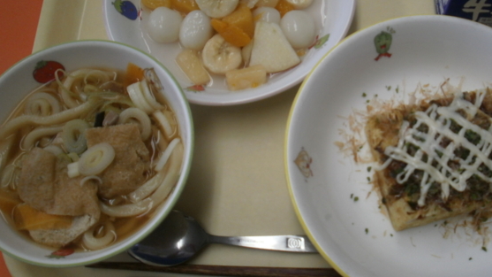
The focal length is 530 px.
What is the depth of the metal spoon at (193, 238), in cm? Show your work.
Edge pixels: (130, 255), (308, 238)
Actual size across the line of sight ≈ 10.8 cm
Apparent size = sqrt((308 - 130)^2 + (255 - 238)^2) = 179 px
Depth = focal length * actual size / apparent size = 530 * 10.8 / 179 = 32.0 cm
